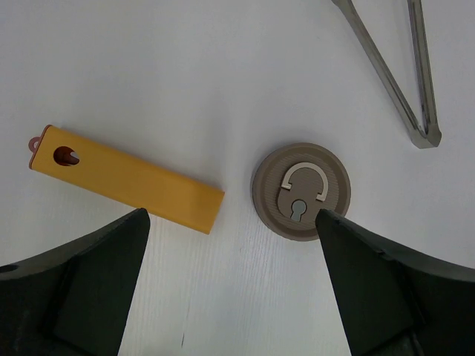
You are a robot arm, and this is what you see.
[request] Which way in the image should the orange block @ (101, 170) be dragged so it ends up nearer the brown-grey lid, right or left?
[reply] right
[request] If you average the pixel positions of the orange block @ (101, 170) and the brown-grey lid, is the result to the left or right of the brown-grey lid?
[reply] left
